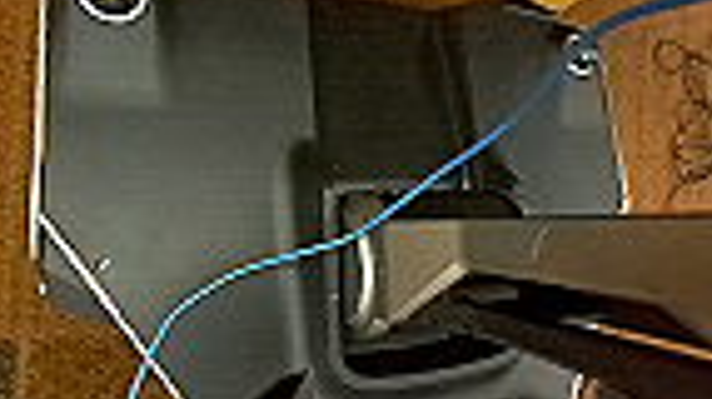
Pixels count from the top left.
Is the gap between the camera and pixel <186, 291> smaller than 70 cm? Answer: Yes
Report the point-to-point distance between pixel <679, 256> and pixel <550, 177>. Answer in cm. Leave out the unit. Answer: 41.1
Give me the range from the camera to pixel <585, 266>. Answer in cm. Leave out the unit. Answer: 19.1
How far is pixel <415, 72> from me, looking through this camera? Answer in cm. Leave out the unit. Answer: 53.4
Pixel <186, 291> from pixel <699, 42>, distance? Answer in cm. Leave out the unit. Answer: 133.0
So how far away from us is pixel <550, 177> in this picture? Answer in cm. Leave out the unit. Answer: 54.1
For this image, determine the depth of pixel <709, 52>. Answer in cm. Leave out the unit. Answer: 111.6
